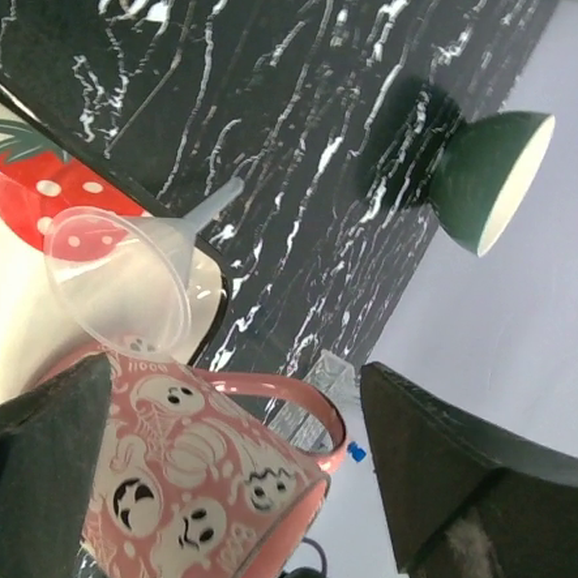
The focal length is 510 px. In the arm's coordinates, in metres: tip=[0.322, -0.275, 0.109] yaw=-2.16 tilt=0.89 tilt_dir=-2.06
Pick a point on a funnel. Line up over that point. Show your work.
Funnel: pixel (118, 269)
Where the gripper would land: (51, 240)
Error right in the image ≈ 0.025 m
Error up in the image ≈ -0.030 m
Image right, in the arm's axes = (cos(yaw), sin(yaw)) = (cos(-2.16), sin(-2.16)) = (-0.556, -0.831)
Image up, in the arm's axes = (-sin(yaw), cos(yaw)) = (0.831, -0.556)
Move = error right · image right + error up · image up = 0.025 · (-0.556, -0.831) + (-0.030) · (0.831, -0.556) = (-0.039, -0.004) m
New position = tip + move = (0.322, -0.275) + (-0.039, -0.004) = (0.283, -0.279) m
Length of the move = √((-0.039)² + (-0.004)²) = 0.039 m
Lined up before moving (within 0.02 m)? 0.039 ≥ 0.02, so no
